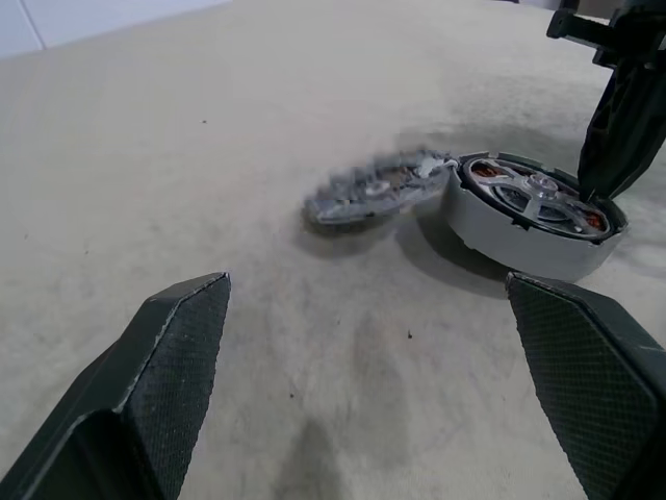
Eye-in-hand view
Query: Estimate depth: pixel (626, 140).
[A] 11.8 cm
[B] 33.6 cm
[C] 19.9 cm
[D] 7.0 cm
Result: [C] 19.9 cm
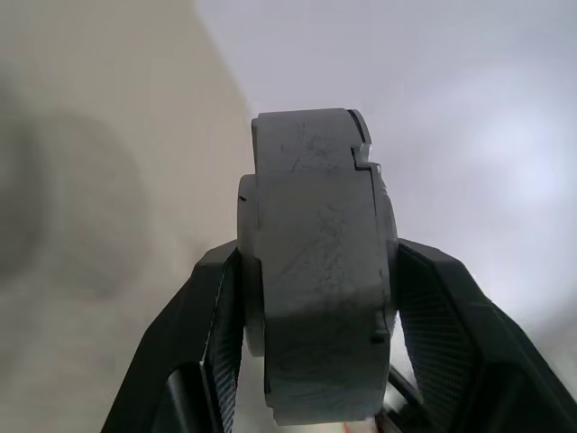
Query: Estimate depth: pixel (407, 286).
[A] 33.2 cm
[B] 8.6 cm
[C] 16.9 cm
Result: [B] 8.6 cm
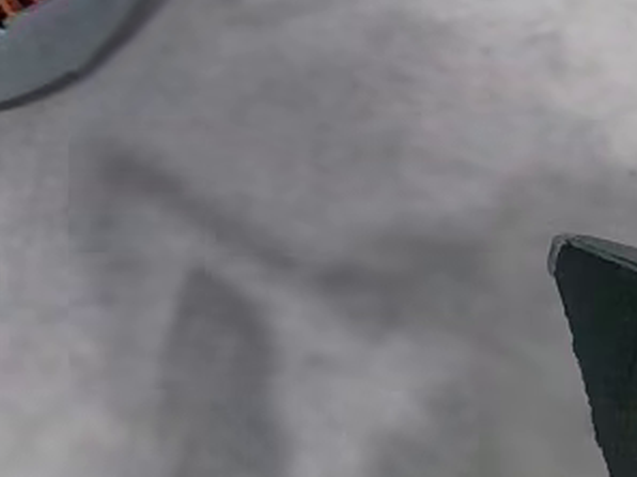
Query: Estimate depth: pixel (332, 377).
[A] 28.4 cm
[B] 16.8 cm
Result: [B] 16.8 cm
